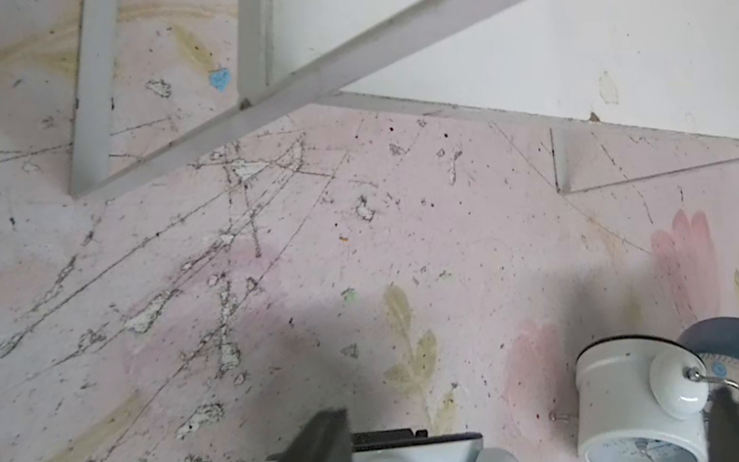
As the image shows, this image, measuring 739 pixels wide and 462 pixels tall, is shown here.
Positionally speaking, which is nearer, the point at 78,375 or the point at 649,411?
the point at 78,375

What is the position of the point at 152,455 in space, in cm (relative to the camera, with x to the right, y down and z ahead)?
(-7.6, 7.5, 29.0)

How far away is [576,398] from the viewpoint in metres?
0.42

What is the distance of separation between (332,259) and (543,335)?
15.6 centimetres

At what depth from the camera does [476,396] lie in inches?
14.83

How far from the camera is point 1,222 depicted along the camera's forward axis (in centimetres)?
26.9

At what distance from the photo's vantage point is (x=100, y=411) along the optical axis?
282 mm

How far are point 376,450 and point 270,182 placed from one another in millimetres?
126

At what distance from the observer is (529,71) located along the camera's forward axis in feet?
0.62

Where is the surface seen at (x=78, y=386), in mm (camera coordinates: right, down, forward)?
(-99, 48, 279)

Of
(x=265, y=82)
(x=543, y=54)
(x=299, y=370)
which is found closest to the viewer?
(x=265, y=82)

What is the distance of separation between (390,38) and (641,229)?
0.43 metres

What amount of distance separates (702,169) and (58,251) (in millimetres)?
473

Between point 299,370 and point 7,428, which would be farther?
point 299,370

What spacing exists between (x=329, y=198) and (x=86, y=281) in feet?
0.34

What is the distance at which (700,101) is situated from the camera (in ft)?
0.81

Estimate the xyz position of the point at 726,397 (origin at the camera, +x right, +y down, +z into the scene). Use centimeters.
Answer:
(5.4, 2.4, 9.1)

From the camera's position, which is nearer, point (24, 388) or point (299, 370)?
point (24, 388)

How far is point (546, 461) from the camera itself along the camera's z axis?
0.40 m

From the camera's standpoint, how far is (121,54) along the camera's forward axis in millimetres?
291

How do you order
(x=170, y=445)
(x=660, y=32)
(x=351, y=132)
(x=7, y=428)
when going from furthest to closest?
(x=351, y=132) → (x=170, y=445) → (x=7, y=428) → (x=660, y=32)

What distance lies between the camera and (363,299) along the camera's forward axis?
0.34 meters

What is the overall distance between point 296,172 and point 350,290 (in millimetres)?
61
